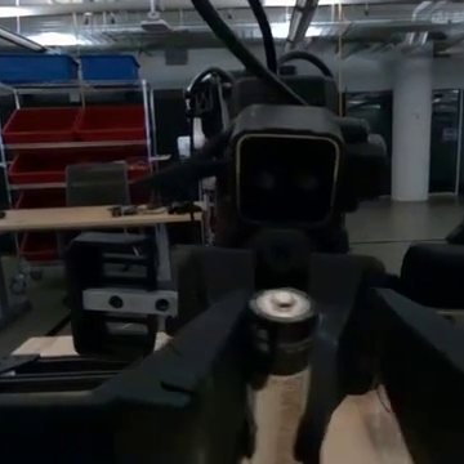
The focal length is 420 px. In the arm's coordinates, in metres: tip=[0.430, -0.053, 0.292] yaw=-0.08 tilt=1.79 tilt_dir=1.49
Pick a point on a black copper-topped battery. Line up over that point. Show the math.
Black copper-topped battery: pixel (285, 317)
Spot straight below the gripper: (308, 417)
Offset right in the picture: about -0.007 m
Offset up in the picture: about -0.018 m (measured in the arm's xy plane; from this camera angle, the point appears above the landing spot)
Picture right, in the arm's axes = (cos(yaw), sin(yaw)) = (cos(-0.08), sin(-0.08)) = (0.997, -0.080)
Picture up, in the arm's axes = (-sin(yaw), cos(yaw)) = (0.080, 0.997)
Move = offset right * picture right + offset up * picture up = -0.007 * (0.997, -0.080) + (-0.018) * (0.080, 0.997) = (-0.008, -0.017) m
Target = tip + move = (0.430, -0.053) + (-0.008, -0.017) = (0.422, -0.070) m
Length of the move = sqrt((-0.008)^2 + (-0.017)^2) = 0.019 m
Lined up to begin with (within 0.02 m)? 0.019 < 0.02, so yes
